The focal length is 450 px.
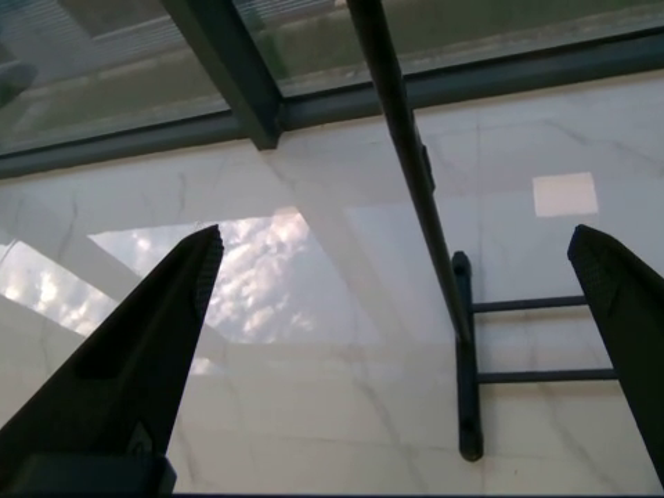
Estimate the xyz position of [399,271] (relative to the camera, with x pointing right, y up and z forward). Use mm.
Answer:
(149, -50, 986)

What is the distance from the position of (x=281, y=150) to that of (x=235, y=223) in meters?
0.269

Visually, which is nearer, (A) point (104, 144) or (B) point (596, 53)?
(B) point (596, 53)

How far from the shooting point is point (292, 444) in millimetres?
856

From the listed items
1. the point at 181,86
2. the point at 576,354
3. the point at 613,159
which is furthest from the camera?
the point at 181,86

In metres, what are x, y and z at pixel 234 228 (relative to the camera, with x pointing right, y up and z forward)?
(-0.260, 0.054, 1.235)

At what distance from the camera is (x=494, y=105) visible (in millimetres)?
1151

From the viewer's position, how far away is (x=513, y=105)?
3.707ft

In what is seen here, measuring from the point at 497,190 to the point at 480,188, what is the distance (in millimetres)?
38

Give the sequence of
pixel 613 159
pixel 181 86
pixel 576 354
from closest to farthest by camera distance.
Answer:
pixel 576 354 < pixel 613 159 < pixel 181 86

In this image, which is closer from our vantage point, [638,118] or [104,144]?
[638,118]

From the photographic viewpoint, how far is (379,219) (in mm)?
1086

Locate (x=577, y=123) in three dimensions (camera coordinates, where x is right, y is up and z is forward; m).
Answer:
(0.583, 0.297, 1.036)

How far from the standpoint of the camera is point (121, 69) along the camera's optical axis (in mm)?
1384

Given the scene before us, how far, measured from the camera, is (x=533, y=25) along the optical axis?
1.097 m

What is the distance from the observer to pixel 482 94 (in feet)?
3.807

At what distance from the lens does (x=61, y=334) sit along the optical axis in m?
1.250

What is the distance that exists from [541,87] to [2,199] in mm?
1863

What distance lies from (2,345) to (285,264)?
2.856 ft

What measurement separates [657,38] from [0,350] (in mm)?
1890

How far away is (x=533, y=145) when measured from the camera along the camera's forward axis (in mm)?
1045

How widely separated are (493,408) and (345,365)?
293 mm
